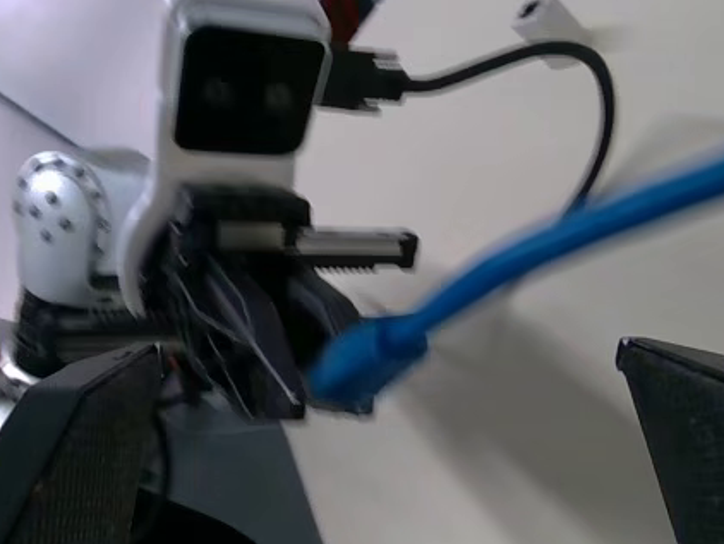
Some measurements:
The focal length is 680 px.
### what depth is pixel (609, 145) at
[A] 28 cm
[B] 9 cm
[C] 16 cm
[D] 51 cm
[A] 28 cm

### Please report the distance between the lens and pixel (295, 57).
[A] 19 cm
[B] 8 cm
[C] 5 cm
[D] 12 cm
[A] 19 cm

### In this picture, how far from the camera is pixel (316, 328)?
[A] 10 cm
[B] 20 cm
[C] 39 cm
[D] 5 cm
[B] 20 cm

### How long would a straight line from pixel (496, 484) to pixel (295, 57) be?
[A] 7 cm
[B] 23 cm
[C] 11 cm
[D] 16 cm
[D] 16 cm

### i need the depth for pixel (496, 484)
[A] 104 cm
[B] 219 cm
[C] 24 cm
[D] 49 cm
[C] 24 cm

